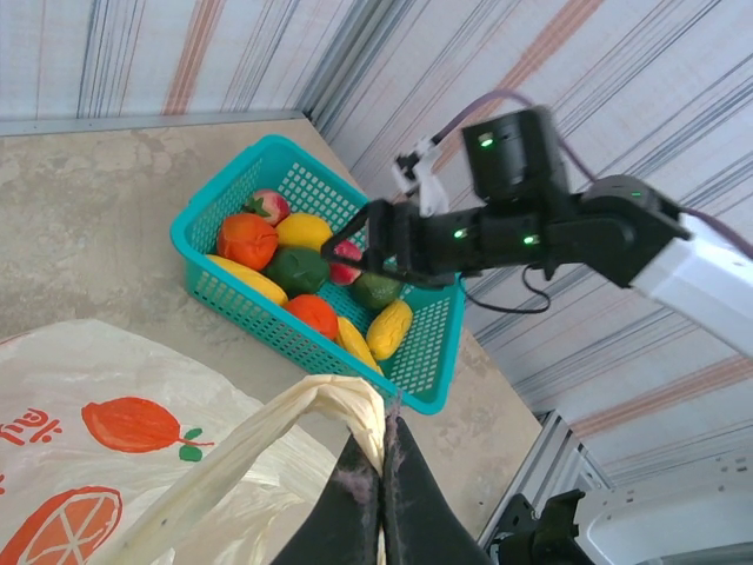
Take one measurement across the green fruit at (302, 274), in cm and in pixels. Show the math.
True size ~ 7.1 cm
Edge pixels: (277, 251), (319, 289)
Apparent size = sqrt((319 - 277)**2 + (289 - 251)**2) = 57 px
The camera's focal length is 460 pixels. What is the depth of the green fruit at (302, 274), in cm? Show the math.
Depth = focal length * true size / apparent size = 460 * 7.1 / 57 = 57.3 cm
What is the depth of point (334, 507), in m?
0.063
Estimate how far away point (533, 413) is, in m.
0.841
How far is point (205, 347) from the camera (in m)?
0.510
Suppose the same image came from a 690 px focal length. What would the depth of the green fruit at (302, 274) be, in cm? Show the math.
Depth = focal length * true size / apparent size = 690 * 7.1 / 57 = 85.9 cm
